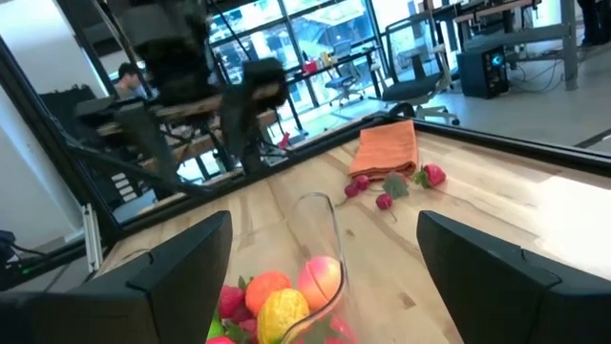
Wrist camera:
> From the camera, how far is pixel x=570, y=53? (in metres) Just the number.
2.84
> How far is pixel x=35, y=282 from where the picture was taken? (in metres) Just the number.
0.67
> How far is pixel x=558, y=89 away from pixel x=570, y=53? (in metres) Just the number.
0.33
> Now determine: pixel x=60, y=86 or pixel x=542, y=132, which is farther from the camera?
pixel x=60, y=86
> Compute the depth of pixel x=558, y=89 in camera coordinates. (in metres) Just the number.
2.87
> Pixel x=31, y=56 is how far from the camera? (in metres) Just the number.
3.29
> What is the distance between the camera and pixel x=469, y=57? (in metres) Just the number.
3.29
